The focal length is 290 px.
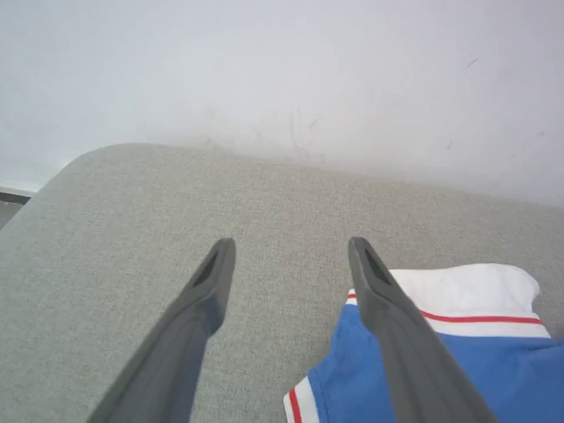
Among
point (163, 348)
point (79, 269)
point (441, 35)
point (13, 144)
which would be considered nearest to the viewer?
point (163, 348)

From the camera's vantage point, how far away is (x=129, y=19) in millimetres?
419

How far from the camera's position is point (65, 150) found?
612 mm

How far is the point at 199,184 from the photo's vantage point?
13.71 inches

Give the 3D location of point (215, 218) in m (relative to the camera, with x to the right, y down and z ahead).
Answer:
(-0.070, 0.007, 0.310)

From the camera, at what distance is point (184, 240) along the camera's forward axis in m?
0.287

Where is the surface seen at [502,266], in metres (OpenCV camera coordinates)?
(0.213, 0.054, 0.261)

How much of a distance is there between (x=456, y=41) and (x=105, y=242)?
47.5 cm

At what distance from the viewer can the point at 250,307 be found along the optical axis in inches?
9.59

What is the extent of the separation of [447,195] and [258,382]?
31.2 centimetres

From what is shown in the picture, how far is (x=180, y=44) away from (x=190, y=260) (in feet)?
1.130

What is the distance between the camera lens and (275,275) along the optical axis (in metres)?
0.266

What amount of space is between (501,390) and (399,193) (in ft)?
0.739

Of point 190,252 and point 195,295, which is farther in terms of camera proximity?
point 190,252

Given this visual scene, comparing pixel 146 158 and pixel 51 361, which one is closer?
pixel 51 361

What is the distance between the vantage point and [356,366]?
0.209 meters

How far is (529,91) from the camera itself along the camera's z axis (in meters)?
0.370

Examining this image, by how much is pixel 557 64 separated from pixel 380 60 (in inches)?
9.24

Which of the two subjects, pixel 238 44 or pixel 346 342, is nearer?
pixel 346 342

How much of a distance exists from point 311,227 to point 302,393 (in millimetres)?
155

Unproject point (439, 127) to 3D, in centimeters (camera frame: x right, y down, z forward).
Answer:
(25.0, -13.3, 43.7)

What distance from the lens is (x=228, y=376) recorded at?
0.209 m

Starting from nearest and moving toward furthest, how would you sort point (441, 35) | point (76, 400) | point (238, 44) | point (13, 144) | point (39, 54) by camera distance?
1. point (76, 400)
2. point (441, 35)
3. point (238, 44)
4. point (39, 54)
5. point (13, 144)
